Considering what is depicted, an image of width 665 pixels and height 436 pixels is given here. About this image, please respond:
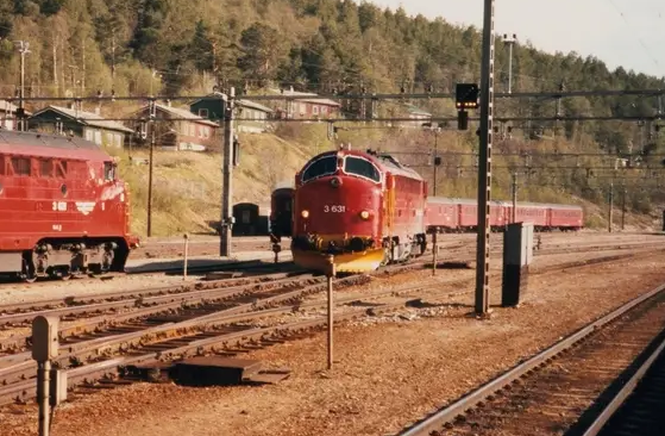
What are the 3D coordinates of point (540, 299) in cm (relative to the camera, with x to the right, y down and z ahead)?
(591, 234, 3125)

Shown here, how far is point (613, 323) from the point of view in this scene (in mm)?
26096

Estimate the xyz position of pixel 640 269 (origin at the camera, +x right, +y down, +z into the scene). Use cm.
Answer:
(1373, 231, 4959)

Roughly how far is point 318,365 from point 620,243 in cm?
6958

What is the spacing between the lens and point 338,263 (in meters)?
32.9

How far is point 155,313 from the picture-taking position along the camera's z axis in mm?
22774

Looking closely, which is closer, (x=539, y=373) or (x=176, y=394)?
(x=176, y=394)

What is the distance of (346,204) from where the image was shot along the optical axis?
32686 mm

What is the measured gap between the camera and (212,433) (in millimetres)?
12102

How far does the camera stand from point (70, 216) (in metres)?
30.6

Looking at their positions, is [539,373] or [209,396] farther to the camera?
[539,373]

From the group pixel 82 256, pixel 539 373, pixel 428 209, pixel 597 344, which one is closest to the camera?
pixel 539 373

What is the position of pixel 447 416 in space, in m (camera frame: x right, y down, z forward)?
(1.38, 2.42, 13.10)

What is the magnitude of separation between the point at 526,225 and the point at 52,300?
1299 cm

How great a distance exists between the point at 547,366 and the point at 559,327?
618cm

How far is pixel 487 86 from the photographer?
25145 mm

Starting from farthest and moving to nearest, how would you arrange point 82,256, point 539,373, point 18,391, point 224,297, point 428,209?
1. point 428,209
2. point 82,256
3. point 224,297
4. point 539,373
5. point 18,391

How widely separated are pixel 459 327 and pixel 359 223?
974 centimetres

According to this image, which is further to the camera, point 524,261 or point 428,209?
point 428,209

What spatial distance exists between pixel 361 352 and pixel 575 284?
20871mm

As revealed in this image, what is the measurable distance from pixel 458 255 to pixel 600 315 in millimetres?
26473

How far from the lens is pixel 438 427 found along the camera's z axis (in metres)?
12.7

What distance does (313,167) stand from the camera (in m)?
33.7
